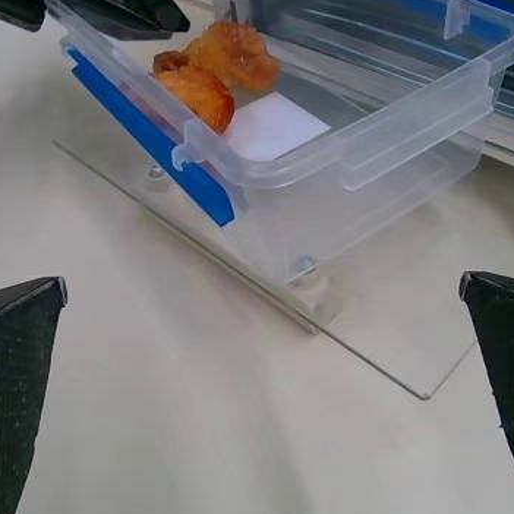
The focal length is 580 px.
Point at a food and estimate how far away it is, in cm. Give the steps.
Location: (195, 85)
Opposite edges: (176, 69), (231, 117)
Span in pixels = √((231 - 176)² + (117 - 69)²) = 73 px
Real span ≈ 3.7 cm
Distance from the camera = focal length · real span / span in pixels = 580 · 3.7 / 73 = 29.4 cm
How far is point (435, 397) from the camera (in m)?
0.22
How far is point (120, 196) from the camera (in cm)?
33.3
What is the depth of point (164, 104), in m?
0.21
